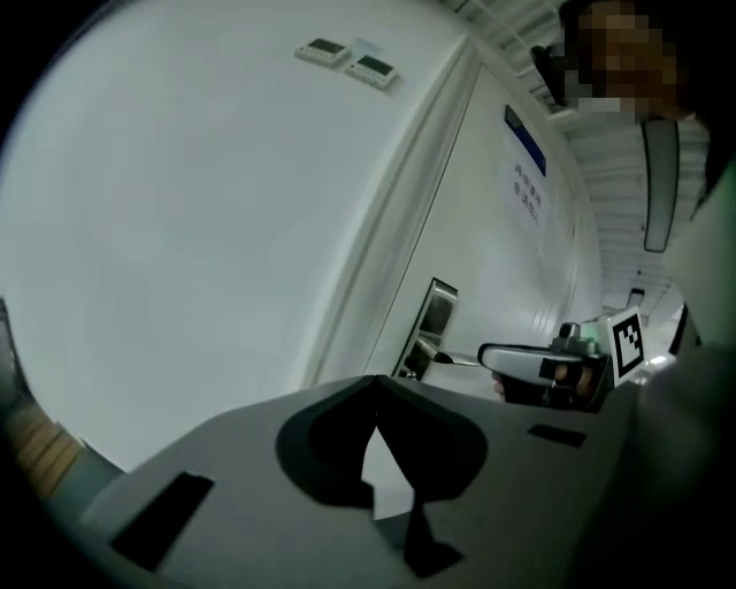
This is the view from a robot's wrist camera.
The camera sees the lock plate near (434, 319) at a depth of 12.4 inches.
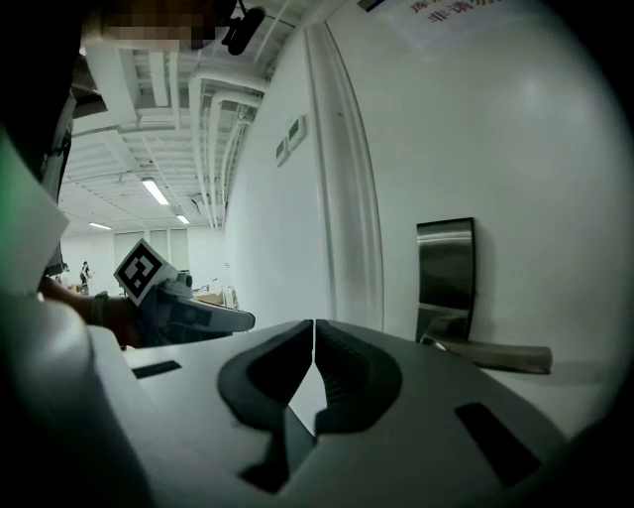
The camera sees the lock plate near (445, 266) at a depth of 5.5 inches.
